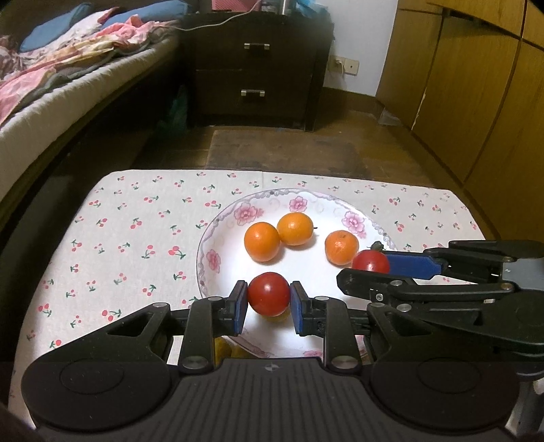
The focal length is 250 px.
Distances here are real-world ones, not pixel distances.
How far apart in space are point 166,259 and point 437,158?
1.022 metres

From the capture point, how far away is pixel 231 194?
1.001 ft

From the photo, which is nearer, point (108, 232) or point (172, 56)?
point (108, 232)

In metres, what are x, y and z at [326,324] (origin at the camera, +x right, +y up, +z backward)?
(0.019, -0.034, -0.084)

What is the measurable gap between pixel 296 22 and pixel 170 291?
3.113 feet

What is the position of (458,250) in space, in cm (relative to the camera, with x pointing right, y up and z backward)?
(13.0, -1.5, -14.1)

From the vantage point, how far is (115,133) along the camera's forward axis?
39.9cm

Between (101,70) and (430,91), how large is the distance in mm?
1120

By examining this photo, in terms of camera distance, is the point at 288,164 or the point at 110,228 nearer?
the point at 110,228

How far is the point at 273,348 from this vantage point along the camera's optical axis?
165mm

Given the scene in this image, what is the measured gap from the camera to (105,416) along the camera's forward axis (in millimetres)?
35

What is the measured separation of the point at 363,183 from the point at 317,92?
0.751 metres

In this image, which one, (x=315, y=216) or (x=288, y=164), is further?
(x=288, y=164)

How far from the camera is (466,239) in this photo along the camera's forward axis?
0.962 feet

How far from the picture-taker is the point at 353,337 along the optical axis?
0.072 meters

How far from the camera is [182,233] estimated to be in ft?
0.841

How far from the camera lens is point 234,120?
0.974 meters
